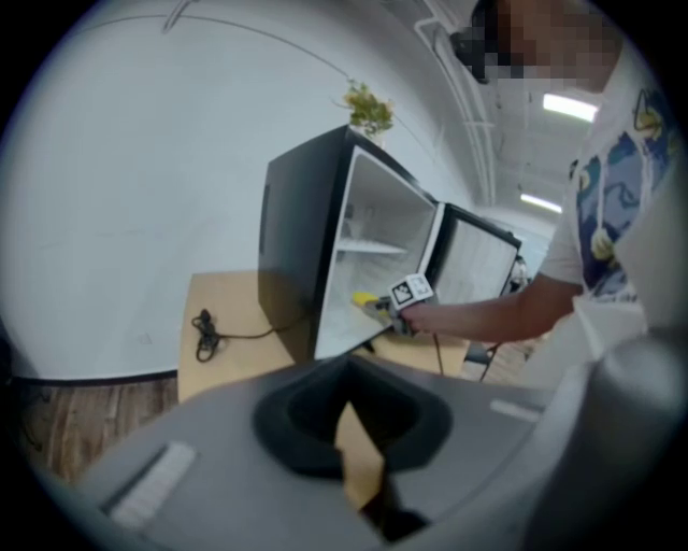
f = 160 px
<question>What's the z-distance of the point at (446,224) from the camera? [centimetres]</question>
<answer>Approximately 44.6 cm.</answer>
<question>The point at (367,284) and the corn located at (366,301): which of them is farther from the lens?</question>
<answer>The point at (367,284) is farther.</answer>
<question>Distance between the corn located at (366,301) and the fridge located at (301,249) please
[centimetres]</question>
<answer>About 31.4 cm.</answer>
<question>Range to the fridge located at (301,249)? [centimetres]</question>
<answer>27.0 cm from the camera.</answer>
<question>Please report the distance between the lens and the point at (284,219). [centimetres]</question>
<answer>31.4 cm, roughly.</answer>
